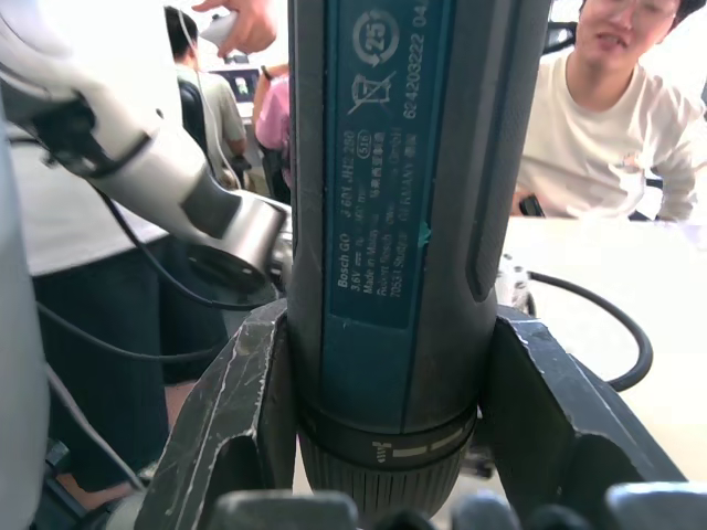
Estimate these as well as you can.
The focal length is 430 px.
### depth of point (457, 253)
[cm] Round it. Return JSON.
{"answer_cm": 6}

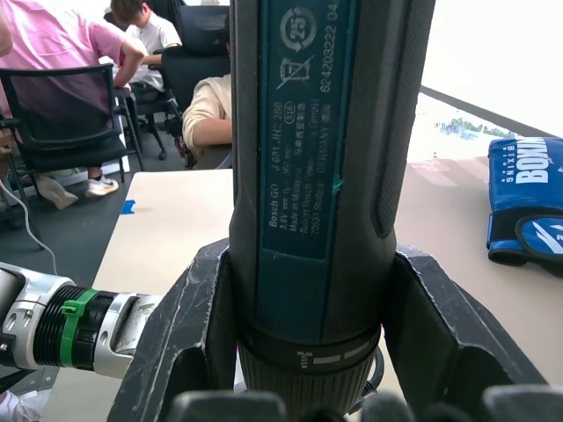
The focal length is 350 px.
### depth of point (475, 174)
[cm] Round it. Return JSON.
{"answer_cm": 68}

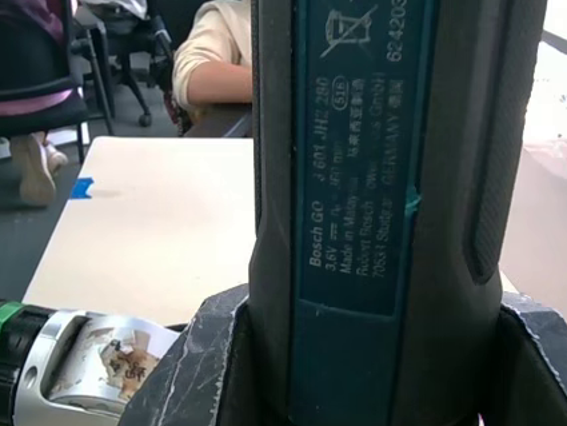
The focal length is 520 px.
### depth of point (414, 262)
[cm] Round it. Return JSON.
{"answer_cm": 6}

